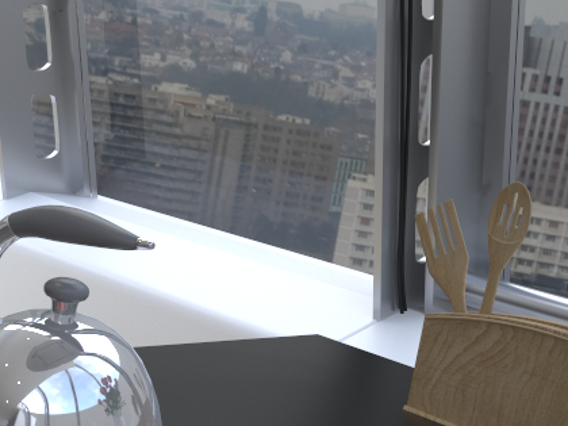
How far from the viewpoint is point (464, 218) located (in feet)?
9.63

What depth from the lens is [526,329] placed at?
140cm

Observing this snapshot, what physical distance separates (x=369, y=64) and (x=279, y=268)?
1.93 ft

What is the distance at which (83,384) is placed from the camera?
1.02m

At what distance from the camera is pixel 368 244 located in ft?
10.8

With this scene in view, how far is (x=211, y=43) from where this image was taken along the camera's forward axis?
3.50 meters

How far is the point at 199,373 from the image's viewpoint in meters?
1.49

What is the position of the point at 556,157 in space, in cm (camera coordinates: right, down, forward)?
(62, -12, 284)

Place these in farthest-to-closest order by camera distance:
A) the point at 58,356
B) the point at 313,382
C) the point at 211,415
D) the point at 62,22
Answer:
the point at 62,22
the point at 313,382
the point at 211,415
the point at 58,356

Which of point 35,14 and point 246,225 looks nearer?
point 246,225

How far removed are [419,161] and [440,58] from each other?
0.91ft

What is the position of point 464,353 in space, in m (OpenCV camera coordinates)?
(0.21, 0.17, 1.45)

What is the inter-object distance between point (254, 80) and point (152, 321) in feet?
2.52

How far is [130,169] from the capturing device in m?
3.90

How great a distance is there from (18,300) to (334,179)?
100 centimetres

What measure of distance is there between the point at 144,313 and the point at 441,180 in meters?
0.86

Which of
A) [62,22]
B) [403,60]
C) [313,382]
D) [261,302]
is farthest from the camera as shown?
[62,22]

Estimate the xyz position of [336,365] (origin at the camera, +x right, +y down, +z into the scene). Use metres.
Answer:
(0.07, 0.21, 1.67)

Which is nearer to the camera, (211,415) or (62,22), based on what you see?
(211,415)

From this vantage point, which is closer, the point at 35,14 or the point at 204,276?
the point at 204,276

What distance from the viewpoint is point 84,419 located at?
1.01 meters

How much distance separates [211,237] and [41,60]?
3.17 feet

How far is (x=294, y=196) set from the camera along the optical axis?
3.43m
